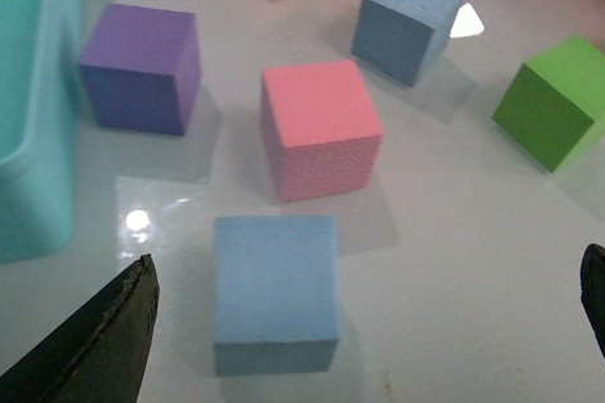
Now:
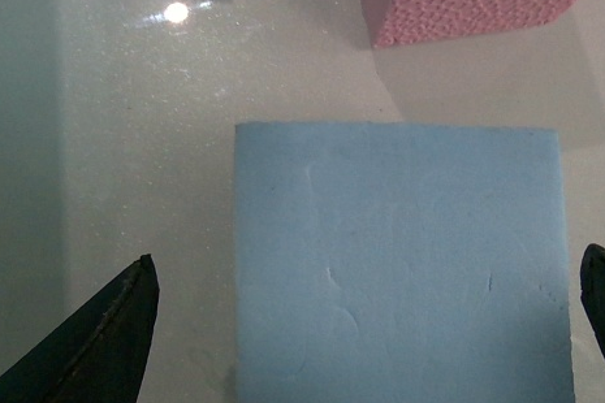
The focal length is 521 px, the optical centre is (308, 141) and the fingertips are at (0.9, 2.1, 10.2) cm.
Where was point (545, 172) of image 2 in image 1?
[328, 230]
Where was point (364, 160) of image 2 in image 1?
[261, 229]
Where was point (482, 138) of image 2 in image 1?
[304, 220]
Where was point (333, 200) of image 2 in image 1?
[251, 242]
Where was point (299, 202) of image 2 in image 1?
[239, 243]
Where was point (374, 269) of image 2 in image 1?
[265, 263]
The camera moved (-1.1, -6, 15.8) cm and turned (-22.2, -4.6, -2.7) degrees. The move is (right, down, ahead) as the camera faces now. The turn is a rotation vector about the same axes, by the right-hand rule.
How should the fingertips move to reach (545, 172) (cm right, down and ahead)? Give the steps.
In image 1: (328, 230)
Lens distortion: small
Without the rotation = (328, 230) rotated by (22.2, 4.6, 2.7) degrees = (372, 27)
Disparity in x = 372 − 545 = -173 px
Pixels from centre = 372 − 308 = 64 px
Depth = (focal length × move right − pixels from centre × move ahead) ÷ disparity = (521 × (-1.1) − 64 × 15.8) ÷ (-173) = (-573.1 − 1011.2) ÷ (-173) = -1584.3 ÷ (-173) = 9.2 cm
Right of the camera = (x − centre x) × depth ÷ focal length = (545 − 308) × 9.2 ÷ 521 = 4.2 cm
Down from the camera = (y − centre y) × depth ÷ focal length = (172 − 141) × 9.2 ÷ 521 = 0.5 cm
From the fingertips = (right, down, depth) − fingertips = (4.2, 0.5, 9.2) − (0.9, 2.1, 10.2) = (3.3, -1.6, -1.0) cm
Between the fingers? no
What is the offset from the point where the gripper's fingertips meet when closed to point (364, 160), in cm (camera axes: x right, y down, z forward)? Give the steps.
In image 1: (261, 229)
Lens distortion: small
Without the rotation = (261, 229) rotated by (22.2, 4.6, 2.7) degrees = (304, 23)
Disparity in y = 23 − 160 = -137 px
Pixels from centre = 23 − 141 = -118 px
Depth = (focal length × move down − pixels from centre × move ahead) ÷ disparity = (521 × (-6) − (-118) × 15.8) ÷ (-137) = (-3126 − (-1864.4)) ÷ (-137) = -1261.6 ÷ (-137) = 9.2 cm
Right of the camera = (x − centre x) × depth ÷ focal length = (364 − 308) × 9.2 ÷ 521 = 1.0 cm
Down from the camera = (y − centre y) × depth ÷ focal length = (160 − 141) × 9.2 ÷ 521 = 0.3 cm
From the fingertips = (right, down, depth) − fingertips = (1.0, 0.3, 9.2) − (0.9, 2.1, 10.2) = (0.1, -1.8, -1.0) cm
Between the fingers? no
